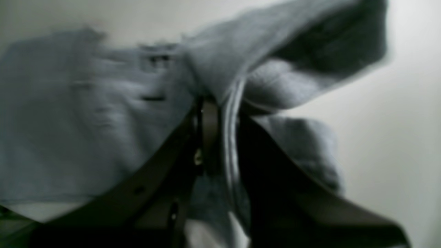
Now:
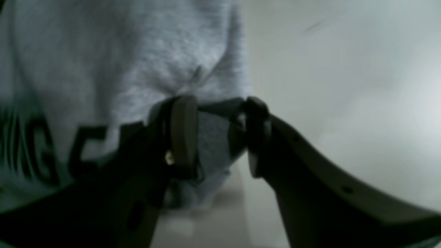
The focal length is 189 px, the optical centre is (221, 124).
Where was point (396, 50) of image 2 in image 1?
[135, 29]
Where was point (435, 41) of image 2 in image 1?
[151, 18]
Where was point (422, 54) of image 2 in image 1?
[148, 27]
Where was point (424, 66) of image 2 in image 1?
[151, 32]
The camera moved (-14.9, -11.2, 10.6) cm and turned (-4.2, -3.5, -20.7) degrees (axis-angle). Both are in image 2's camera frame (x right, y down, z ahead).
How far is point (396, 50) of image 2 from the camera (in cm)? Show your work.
Same point in image 1: (135, 29)
Lens distortion: small
With the camera's turn undone = (135, 29) rotated by (4.2, 3.5, 20.7) degrees = (187, -10)
Parallax in x = 187 - 396 = -209 px
Pixels from centre = 187 - 221 = -34 px
Depth = (focal length · move right - pixels from centre · move ahead) / parallax = (189 · (-14.9) - (-34) · 10.6) / (-209) = (-2816.1 - (-360.4)) / (-209) = -2455.7 / (-209) = 11.7 cm
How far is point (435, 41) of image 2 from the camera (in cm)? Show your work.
Same point in image 1: (151, 18)
Lens distortion: too large to triangulate
Depth by eye ≈ 11.3 cm
